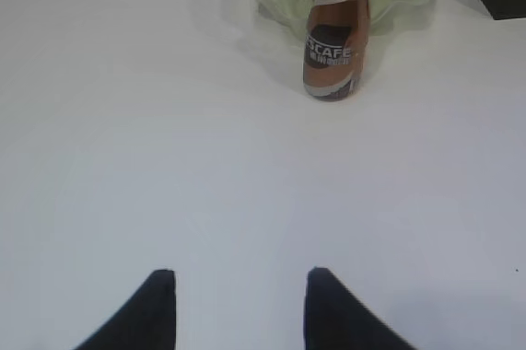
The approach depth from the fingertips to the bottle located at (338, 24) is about 13 in.
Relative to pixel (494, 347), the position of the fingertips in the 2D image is higher.
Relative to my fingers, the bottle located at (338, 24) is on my right.
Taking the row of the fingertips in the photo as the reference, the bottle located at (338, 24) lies above it.
